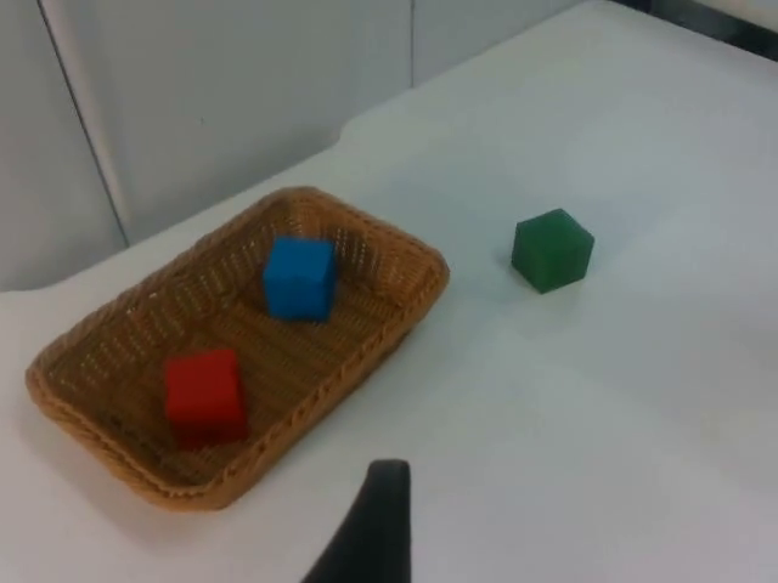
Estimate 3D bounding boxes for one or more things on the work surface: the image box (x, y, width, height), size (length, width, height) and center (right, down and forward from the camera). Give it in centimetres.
1. green cube: [512, 209, 82, 85], [5.3, 5.1, 4.9], [14.3, -3.0, 66.4] cm

